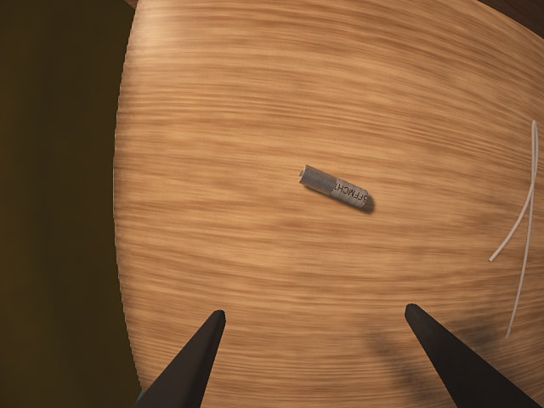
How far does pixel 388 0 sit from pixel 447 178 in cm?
15.8

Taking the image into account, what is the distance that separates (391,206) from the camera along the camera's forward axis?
21.2cm

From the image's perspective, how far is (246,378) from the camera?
0.827 feet

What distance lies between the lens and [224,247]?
22.1cm

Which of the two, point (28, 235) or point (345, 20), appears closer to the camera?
point (345, 20)

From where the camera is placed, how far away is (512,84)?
18.4cm

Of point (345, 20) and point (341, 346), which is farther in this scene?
point (341, 346)

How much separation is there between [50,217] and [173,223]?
0.520 ft

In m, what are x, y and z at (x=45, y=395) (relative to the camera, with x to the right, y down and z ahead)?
(-0.256, 0.209, 0.193)

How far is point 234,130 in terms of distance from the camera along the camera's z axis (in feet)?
0.66

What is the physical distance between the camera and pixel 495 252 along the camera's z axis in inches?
8.52

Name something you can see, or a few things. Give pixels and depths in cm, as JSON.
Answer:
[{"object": "battery", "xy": [332, 186], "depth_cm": 19.5}]

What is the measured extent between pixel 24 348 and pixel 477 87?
0.49m

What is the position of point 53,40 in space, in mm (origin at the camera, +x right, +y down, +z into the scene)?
(-217, -158, 189)

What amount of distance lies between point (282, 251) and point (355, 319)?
0.10m

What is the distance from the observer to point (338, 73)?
0.627ft

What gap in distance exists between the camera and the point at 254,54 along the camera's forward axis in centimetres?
19.0
